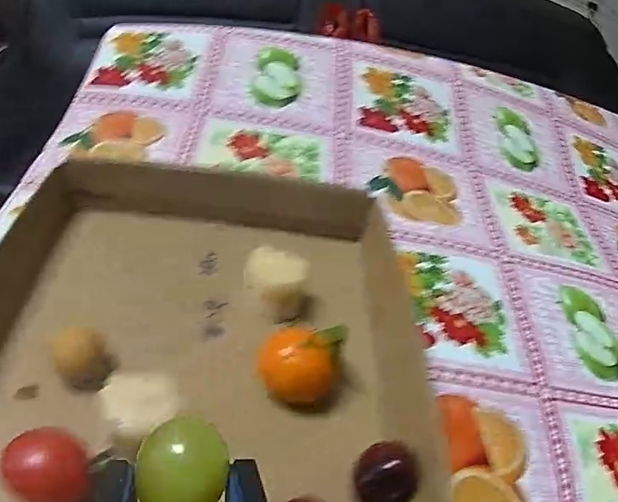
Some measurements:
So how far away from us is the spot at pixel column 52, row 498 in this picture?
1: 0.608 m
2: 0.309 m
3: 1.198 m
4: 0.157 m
4
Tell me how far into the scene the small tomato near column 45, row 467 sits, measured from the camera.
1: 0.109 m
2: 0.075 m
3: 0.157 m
3
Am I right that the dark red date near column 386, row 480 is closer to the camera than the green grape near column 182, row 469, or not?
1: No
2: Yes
1
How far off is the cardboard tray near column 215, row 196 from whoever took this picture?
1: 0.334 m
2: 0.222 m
1
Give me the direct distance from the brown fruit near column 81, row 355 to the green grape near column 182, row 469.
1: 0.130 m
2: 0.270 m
1
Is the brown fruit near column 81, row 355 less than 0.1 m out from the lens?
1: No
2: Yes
1
